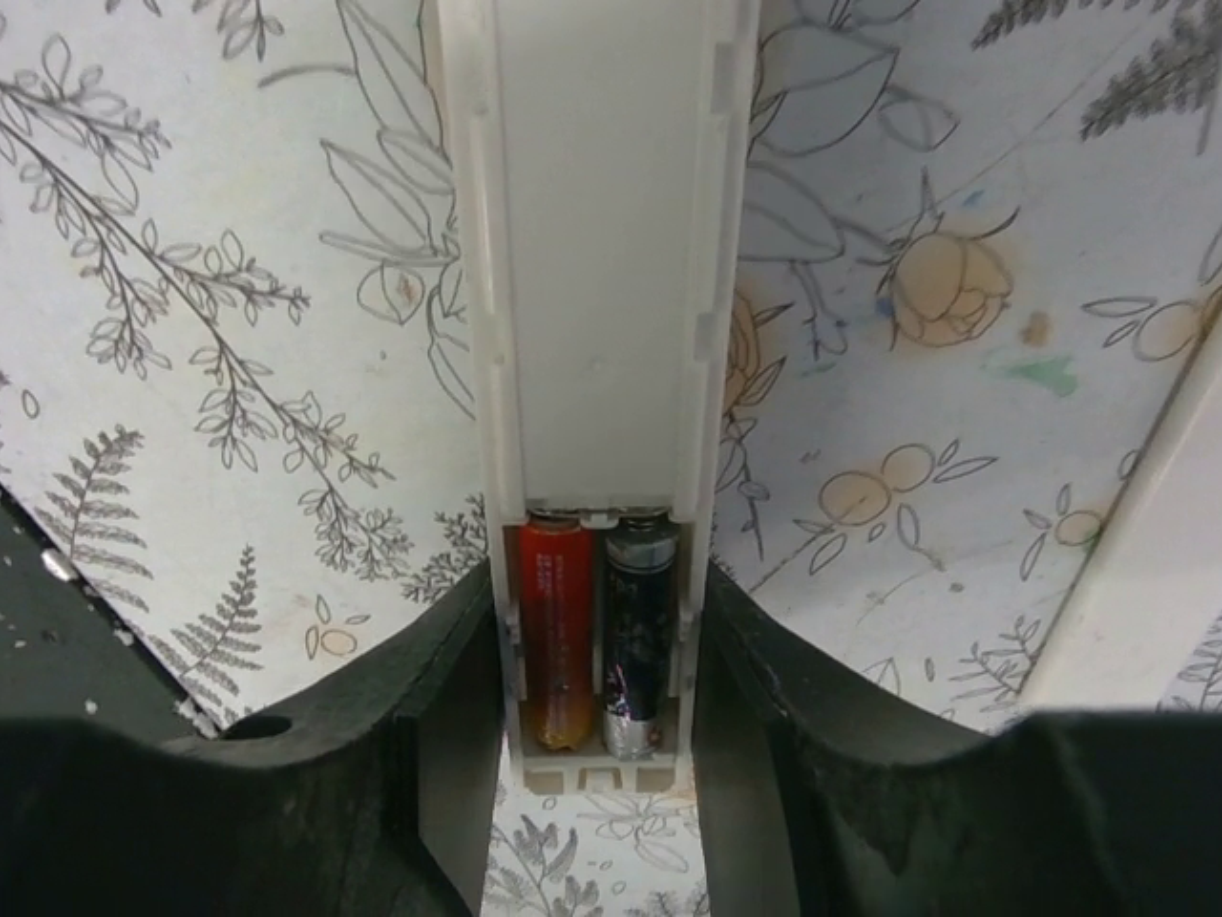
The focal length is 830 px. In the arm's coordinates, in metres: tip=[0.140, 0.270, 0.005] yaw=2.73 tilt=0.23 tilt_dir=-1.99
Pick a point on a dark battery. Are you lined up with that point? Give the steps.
Dark battery: at (640, 545)
Going straight down, the gripper lands at: (595, 569)
Error right in the picture: about 0.007 m
Error up in the picture: about 0.029 m
Picture right, in the arm's axes = (cos(yaw), sin(yaw)) = (cos(2.73), sin(2.73)) = (-0.916, 0.400)
Picture up, in the arm's axes = (-sin(yaw), cos(yaw)) = (-0.400, -0.916)
Move = error right * picture right + error up * picture up = 0.007 * (-0.916, 0.400) + 0.029 * (-0.400, -0.916) = (-0.018, -0.024) m
New position = tip + move = (0.140, 0.270) + (-0.018, -0.024) = (0.122, 0.246) m
Distance to move = sqrt((-0.018)^2 + (-0.024)^2) = 0.030 m
Lined up (within 0.02 m)? 0.030 >= 0.02, so no
